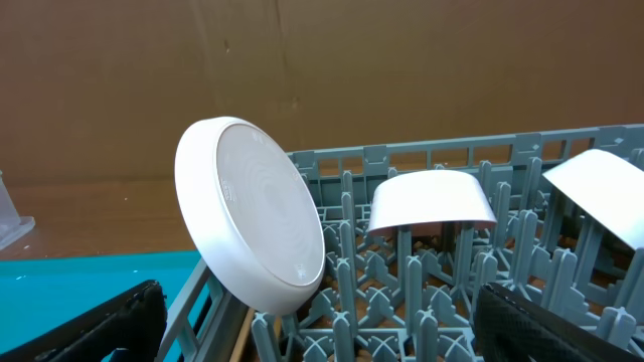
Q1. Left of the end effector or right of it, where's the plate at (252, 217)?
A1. Left.

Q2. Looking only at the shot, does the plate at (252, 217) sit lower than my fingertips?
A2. No.

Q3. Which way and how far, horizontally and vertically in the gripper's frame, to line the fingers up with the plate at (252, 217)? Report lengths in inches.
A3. Left by 2.0 inches / down by 2.2 inches.

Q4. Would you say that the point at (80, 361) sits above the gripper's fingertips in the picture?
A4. No.

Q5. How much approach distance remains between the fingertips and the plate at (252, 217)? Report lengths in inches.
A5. 5.5 inches.

